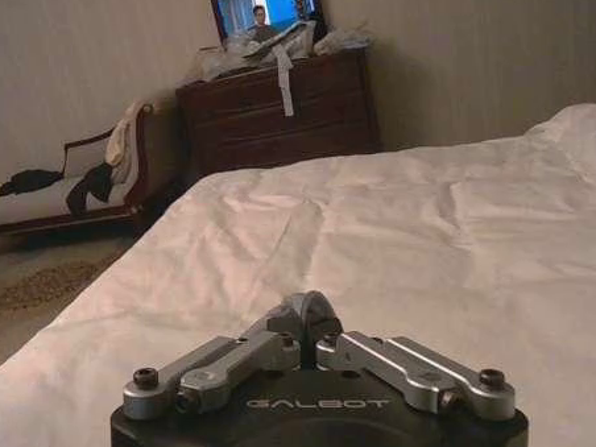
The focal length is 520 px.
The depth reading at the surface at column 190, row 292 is 0.9 m.
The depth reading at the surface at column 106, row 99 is 3.8 m.
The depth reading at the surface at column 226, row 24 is 3.4 m.
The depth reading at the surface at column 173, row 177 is 3.5 m.
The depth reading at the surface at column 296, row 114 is 3.1 m.
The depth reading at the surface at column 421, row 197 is 1.2 m.
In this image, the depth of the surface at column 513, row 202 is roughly 1.0 m.
